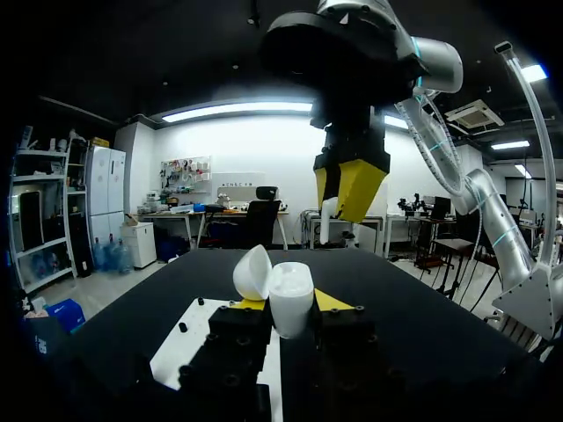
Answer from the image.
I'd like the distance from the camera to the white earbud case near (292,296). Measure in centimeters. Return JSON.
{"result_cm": 9.1}
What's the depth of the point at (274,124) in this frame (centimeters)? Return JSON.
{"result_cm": 296.9}
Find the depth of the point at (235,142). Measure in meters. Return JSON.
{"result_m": 2.943}
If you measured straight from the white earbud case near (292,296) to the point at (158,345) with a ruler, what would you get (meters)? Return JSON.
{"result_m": 0.238}
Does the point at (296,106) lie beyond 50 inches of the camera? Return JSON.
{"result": true}
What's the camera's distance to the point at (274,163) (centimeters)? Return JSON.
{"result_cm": 301.2}
